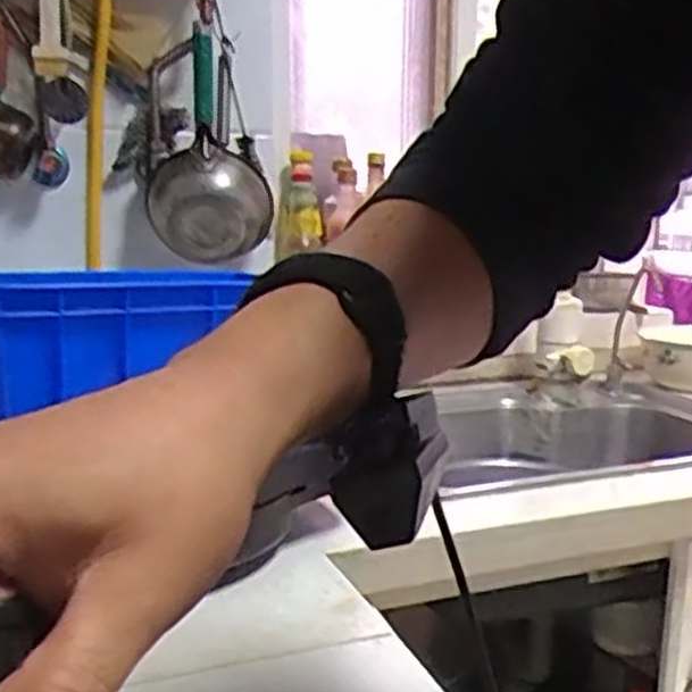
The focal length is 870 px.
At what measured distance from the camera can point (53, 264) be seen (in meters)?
1.232

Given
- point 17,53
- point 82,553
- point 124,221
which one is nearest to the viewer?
point 82,553

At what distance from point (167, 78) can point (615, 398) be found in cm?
83.6

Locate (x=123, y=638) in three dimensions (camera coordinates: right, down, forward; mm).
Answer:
(-51, 67, 198)

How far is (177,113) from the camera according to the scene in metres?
1.202

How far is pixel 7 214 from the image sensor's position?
1144 mm

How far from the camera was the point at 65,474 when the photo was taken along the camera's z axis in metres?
0.208

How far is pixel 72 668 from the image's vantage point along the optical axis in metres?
0.189

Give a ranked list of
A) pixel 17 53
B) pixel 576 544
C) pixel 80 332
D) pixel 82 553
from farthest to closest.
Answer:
pixel 17 53 → pixel 576 544 → pixel 80 332 → pixel 82 553

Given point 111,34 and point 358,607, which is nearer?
point 358,607

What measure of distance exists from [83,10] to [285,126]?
1.068 ft

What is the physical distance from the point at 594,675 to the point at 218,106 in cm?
112.5

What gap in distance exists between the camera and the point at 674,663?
1009mm

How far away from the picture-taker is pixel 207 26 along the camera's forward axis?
1.112 metres

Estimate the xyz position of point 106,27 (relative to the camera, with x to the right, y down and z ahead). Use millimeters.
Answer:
(-291, -386, 1093)

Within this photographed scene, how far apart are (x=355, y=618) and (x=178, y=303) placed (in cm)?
27.8

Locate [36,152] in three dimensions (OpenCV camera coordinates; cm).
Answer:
(-37.8, -23.5, 109.2)

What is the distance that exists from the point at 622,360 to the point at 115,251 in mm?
826

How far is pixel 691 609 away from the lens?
99.9 cm

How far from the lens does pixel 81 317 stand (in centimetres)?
63.3

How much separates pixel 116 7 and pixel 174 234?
27.9cm

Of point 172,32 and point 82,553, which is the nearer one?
point 82,553

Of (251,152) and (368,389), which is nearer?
(368,389)
